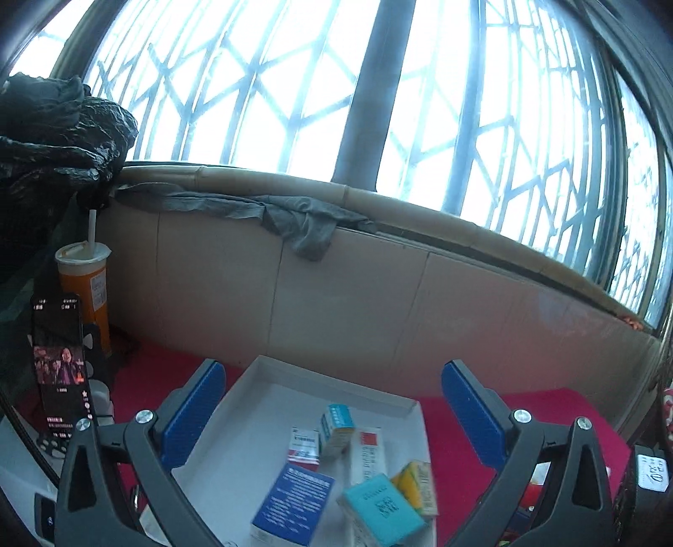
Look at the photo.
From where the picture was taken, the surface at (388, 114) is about 0.385m away.
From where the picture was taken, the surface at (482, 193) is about 0.552m away.
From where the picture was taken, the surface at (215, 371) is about 0.095m away.
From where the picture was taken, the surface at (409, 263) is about 0.350m away.
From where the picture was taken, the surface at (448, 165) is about 0.488m away.
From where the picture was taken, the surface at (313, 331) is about 0.373m away.
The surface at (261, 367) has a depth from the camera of 0.368m.
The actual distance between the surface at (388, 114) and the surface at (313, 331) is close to 0.394m.
